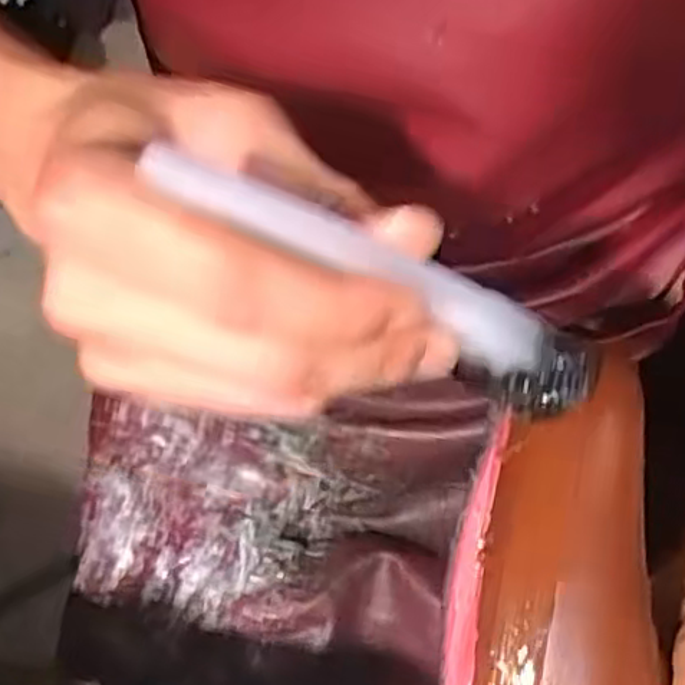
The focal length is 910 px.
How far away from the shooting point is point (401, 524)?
0.525 meters

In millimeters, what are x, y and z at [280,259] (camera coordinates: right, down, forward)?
(-14, -18, 211)

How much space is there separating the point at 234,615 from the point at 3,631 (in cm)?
80.3

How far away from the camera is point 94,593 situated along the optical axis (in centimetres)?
53.4

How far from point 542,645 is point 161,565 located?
0.327 m

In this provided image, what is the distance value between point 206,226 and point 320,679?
36.0cm

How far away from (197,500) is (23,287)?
1.015 m

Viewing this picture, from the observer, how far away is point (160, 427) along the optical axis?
538 mm

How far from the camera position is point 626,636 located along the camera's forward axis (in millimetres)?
247

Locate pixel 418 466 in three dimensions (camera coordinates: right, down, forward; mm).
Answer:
(43, 70, 498)

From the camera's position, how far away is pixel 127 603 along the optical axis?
1.706ft

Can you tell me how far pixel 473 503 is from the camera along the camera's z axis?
0.295m

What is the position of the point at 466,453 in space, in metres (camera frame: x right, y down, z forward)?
(0.069, 0.062, 0.494)

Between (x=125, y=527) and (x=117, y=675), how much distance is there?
0.085 m

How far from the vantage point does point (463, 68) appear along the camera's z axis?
29.9cm

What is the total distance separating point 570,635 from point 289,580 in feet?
0.922

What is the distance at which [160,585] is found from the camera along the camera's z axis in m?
0.518

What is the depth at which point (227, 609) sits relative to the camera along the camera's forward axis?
1.626ft
